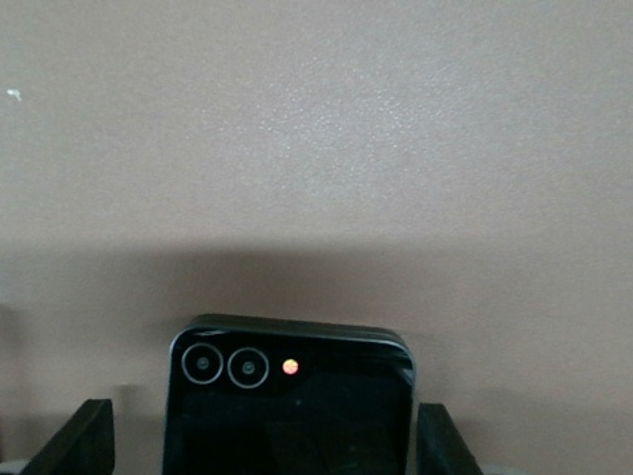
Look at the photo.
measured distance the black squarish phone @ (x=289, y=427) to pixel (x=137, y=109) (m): 0.106
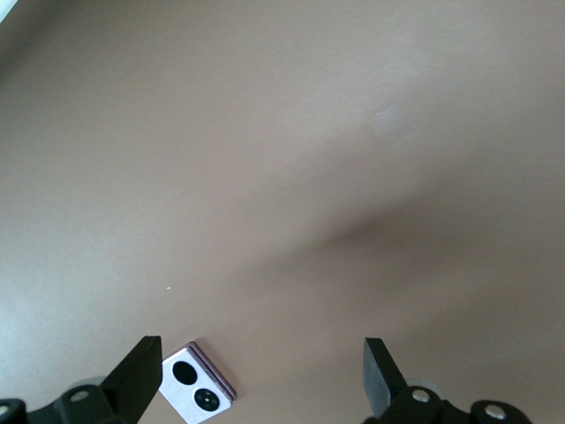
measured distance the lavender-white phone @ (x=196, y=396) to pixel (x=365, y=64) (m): 0.382
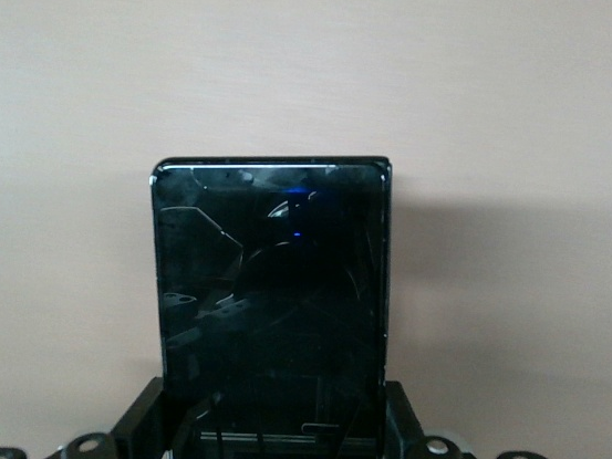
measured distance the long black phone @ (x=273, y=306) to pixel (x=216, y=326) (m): 0.018
